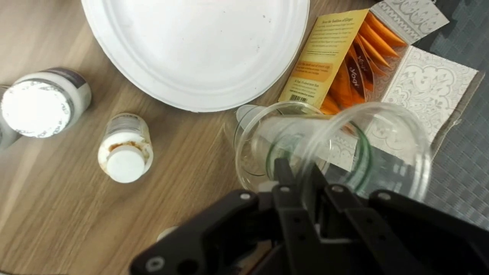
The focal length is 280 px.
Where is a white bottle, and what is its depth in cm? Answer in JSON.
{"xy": [126, 149], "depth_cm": 20.9}
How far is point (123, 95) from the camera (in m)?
0.28
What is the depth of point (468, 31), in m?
0.46
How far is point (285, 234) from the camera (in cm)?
8.9
